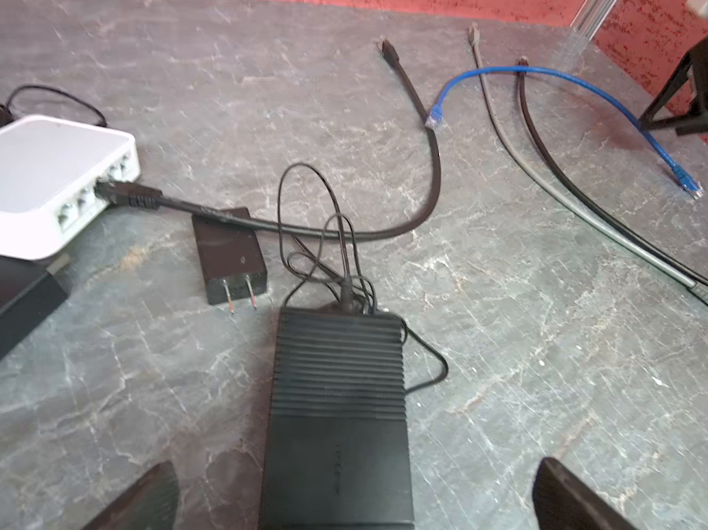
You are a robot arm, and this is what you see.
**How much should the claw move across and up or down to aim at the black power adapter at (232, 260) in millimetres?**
69 millimeters left, 1 millimeter up

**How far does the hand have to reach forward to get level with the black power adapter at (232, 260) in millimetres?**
~131 millimeters

